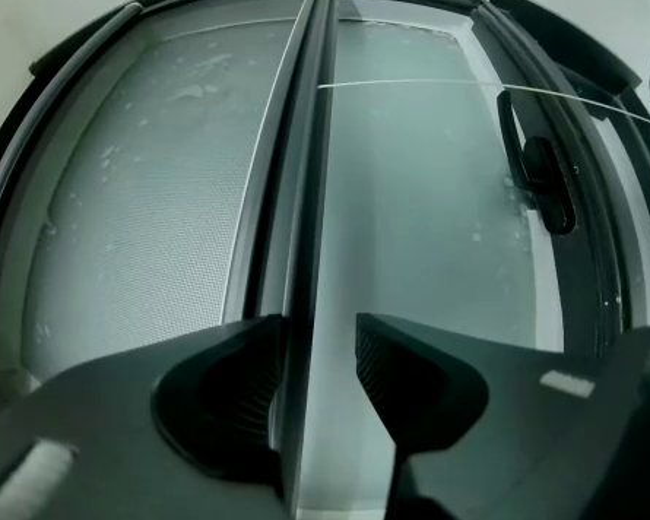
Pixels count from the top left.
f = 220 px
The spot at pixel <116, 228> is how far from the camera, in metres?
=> 0.223 metres
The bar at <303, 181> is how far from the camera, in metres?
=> 0.109 metres
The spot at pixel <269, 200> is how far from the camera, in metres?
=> 0.110 metres
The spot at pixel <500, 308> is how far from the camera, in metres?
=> 0.212 metres
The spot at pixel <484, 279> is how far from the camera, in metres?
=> 0.217 metres
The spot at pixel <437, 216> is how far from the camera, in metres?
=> 0.226 metres
